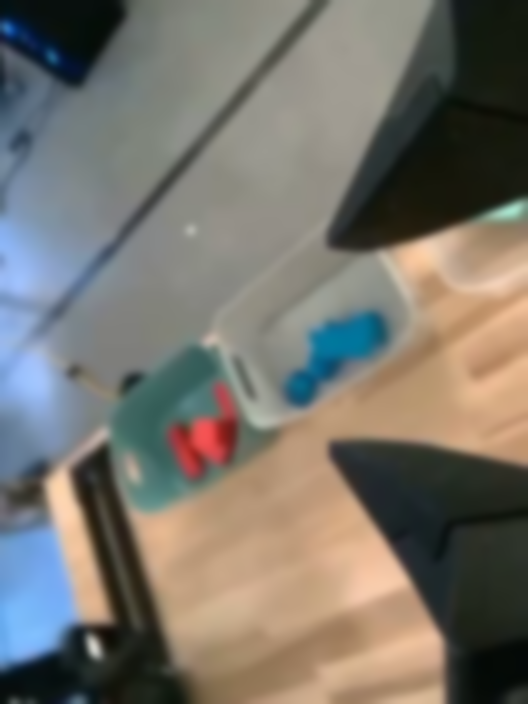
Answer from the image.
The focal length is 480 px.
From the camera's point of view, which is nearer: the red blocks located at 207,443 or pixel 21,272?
red blocks located at 207,443
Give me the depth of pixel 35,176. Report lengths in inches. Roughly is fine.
110
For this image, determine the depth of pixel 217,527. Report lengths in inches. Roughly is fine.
24
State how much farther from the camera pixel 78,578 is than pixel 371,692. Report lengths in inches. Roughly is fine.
12
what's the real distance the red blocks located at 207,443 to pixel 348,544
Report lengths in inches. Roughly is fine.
7
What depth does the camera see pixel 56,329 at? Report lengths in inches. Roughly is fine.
98
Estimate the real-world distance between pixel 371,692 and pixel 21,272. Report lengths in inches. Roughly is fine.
114
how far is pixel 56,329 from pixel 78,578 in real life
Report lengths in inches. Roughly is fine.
78
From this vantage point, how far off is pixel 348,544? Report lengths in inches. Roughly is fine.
19
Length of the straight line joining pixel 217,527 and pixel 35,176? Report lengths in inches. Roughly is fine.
110
